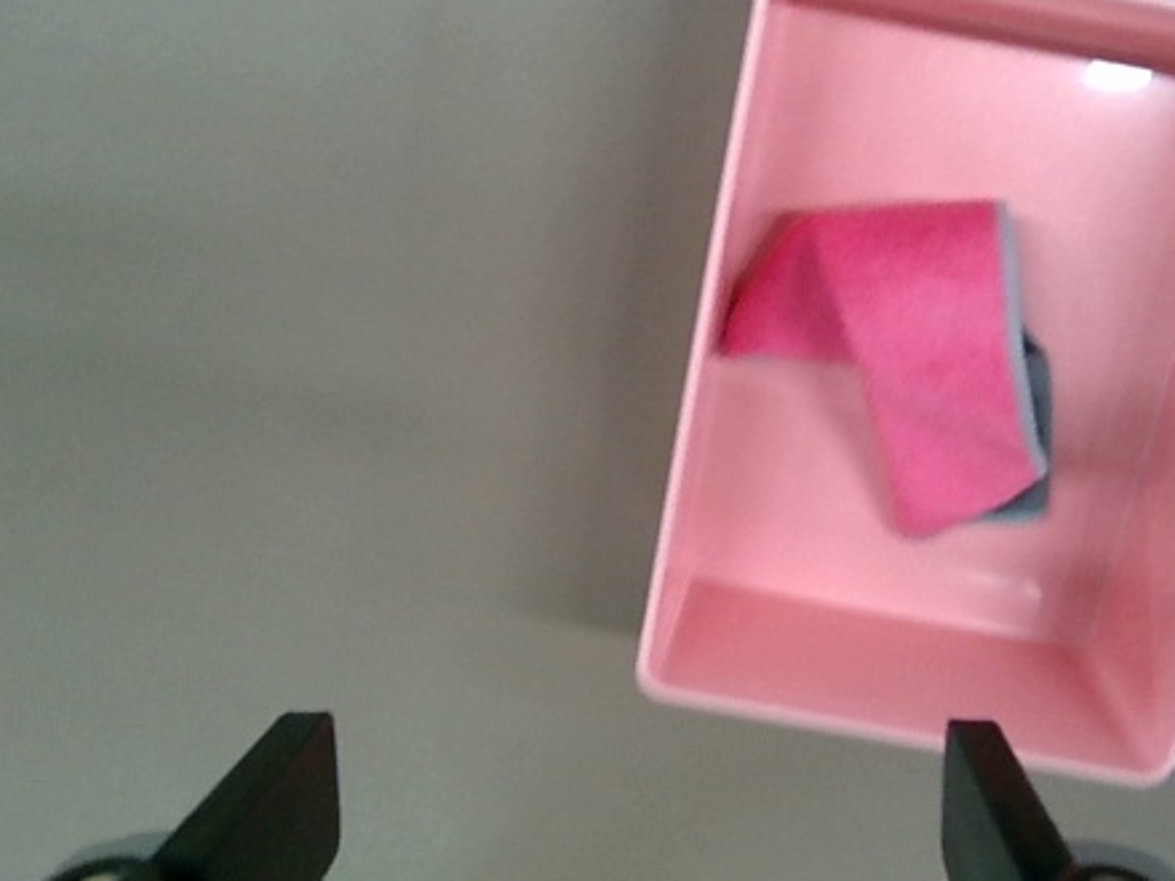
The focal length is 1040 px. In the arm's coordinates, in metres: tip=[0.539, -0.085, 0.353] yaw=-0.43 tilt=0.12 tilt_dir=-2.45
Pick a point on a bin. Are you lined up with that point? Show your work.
Bin: pixel (930, 674)
Where the gripper would land: (728, 332)
Error right in the image ≈ 0.099 m
Error up in the image ≈ -0.165 m
Image right, in the arm's axes = (cos(yaw), sin(yaw)) = (cos(-0.43), sin(-0.43)) = (0.909, -0.417)
Image up, in the arm's axes = (-sin(yaw), cos(yaw)) = (0.417, 0.909)
Move = error right * image right + error up * image up = 0.099 * (0.909, -0.417) + (-0.165) * (0.417, 0.909) = (0.021, -0.191) m
Target = tip + move = (0.539, -0.085) + (0.021, -0.191) = (0.560, -0.276) m
Length of the move = sqrt(0.021^2 + (-0.191)^2) = 0.192 m
Lined up (within 0.02 m)? 0.192 >= 0.02, so no
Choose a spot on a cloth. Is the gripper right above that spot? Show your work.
Cloth: pixel (914, 380)
Where the gripper would land: (728, 332)
Error right in the image ≈ 0.084 m
Error up in the image ≈ -0.014 m
Image right, in the arm's axes = (cos(yaw), sin(yaw)) = (cos(-0.43), sin(-0.43)) = (0.909, -0.417)
Image up, in the arm's axes = (-sin(yaw), cos(yaw)) = (0.417, 0.909)
Move = error right * image right + error up * image up = 0.084 * (0.909, -0.417) + (-0.014) * (0.417, 0.909) = (0.071, -0.048) m
Target = tip + move = (0.539, -0.085) + (0.071, -0.048) = (0.610, -0.133) m
Length of the move = sqrt(0.071^2 + (-0.048)^2) = 0.086 m
Lined up (within 0.02 m)? 0.086 >= 0.02, so no
